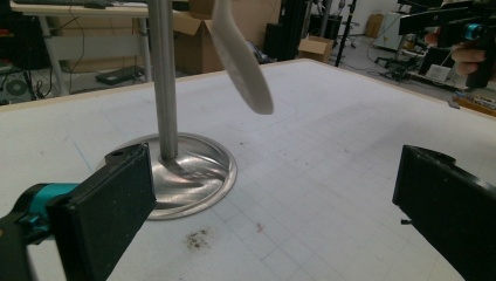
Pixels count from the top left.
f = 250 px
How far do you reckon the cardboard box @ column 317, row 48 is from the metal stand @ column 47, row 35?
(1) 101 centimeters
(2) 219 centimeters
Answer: 2
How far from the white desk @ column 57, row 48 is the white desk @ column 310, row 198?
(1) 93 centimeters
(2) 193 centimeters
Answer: 2
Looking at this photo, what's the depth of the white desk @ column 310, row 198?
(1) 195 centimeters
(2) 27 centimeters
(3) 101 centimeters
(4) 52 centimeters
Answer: 2
